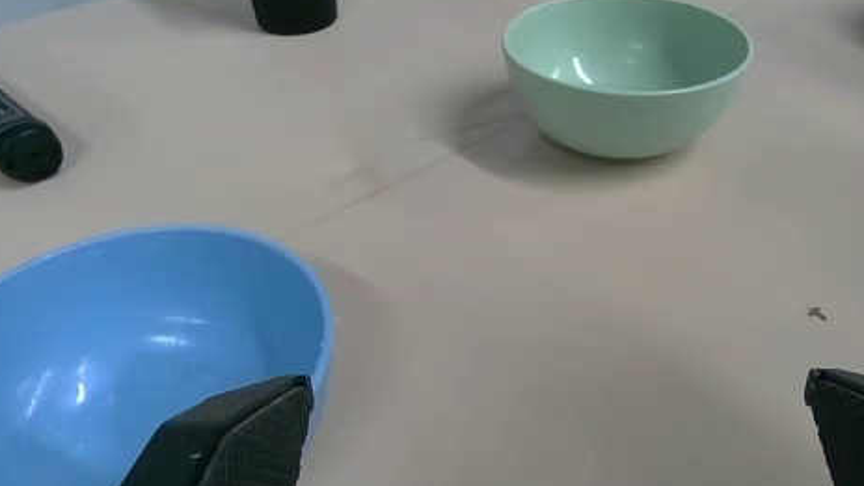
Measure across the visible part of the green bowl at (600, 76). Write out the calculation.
Real size: about 11.3 cm
Opposite edges: (511, 76), (742, 76)
Size in pixels = 742 - 511 = 231 px
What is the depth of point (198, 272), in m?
0.281
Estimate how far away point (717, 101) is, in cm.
36.3
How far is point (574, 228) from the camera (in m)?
0.360
